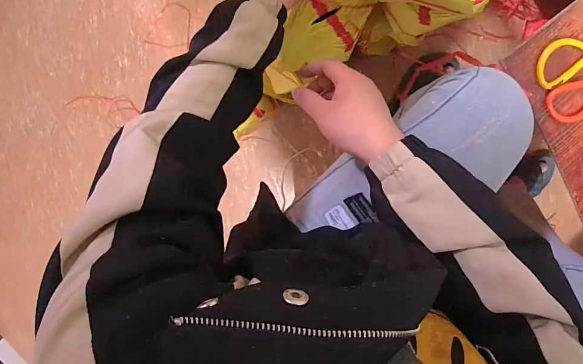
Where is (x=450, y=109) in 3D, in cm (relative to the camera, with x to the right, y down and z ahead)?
(17.6, -7.9, 37.5)

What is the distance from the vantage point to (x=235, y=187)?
0.99 m

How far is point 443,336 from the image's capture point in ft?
0.97

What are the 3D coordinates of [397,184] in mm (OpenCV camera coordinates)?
(100, 3, 339)

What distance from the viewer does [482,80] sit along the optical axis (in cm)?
37.3

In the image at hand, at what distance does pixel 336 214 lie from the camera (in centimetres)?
44.4

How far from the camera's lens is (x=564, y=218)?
0.91 metres

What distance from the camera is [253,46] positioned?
380mm

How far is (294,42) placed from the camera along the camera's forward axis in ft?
1.69

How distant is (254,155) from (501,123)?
0.67 meters

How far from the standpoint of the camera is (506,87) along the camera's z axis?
370mm

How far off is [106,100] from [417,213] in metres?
0.94

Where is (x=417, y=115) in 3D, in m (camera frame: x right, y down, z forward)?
(0.146, -0.076, 0.405)

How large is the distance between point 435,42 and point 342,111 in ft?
1.89

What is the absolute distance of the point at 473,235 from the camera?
0.31 meters
